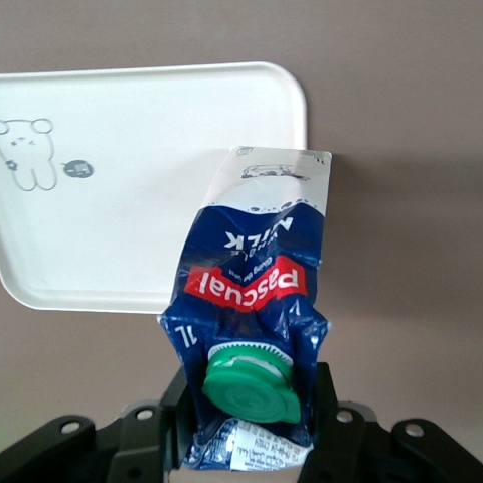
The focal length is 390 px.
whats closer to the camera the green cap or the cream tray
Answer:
the green cap
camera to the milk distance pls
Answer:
around 16.2 cm
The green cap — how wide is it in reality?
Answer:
around 3.2 cm
